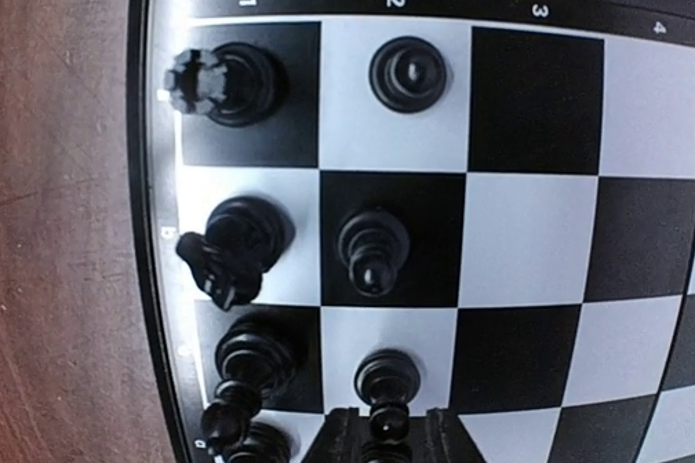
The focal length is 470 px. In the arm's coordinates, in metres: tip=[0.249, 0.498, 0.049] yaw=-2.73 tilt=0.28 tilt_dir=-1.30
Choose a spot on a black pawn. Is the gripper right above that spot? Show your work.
Black pawn: at (373, 239)
Where the gripper would land: (392, 429)
Offset right in the image ≈ -0.003 m
Offset up in the image ≈ 0.043 m
Image right, in the arm's axes = (cos(yaw), sin(yaw)) = (cos(-2.73), sin(-2.73)) = (-0.916, -0.400)
Image up, in the arm's axes = (-sin(yaw), cos(yaw)) = (0.400, -0.916)
Move = offset right × image right + offset up × image up = -0.003 × (-0.916, -0.400) + 0.043 × (0.400, -0.916) = (0.020, -0.038) m
Target = tip + move = (0.249, 0.498) + (0.020, -0.038) = (0.269, 0.460) m
Distance to move = √(0.020² + (-0.038)²) = 0.043 m
Lined up (within 0.02 m)? 0.043 ≥ 0.02, so no
